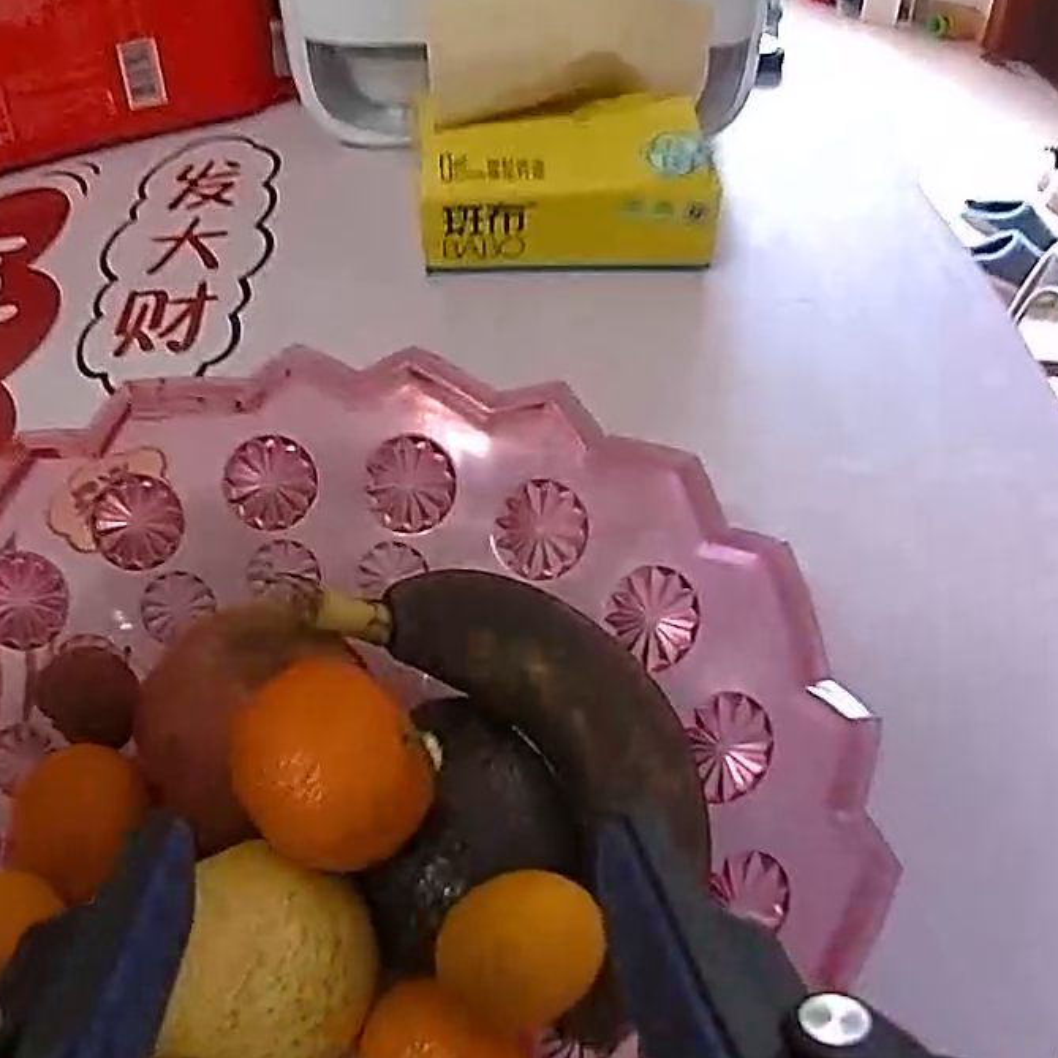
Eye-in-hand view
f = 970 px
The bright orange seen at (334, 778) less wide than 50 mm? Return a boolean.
true
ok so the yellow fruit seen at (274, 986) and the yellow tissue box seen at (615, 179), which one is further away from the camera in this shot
the yellow tissue box
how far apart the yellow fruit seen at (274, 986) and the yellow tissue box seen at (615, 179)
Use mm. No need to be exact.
roughly 342 mm
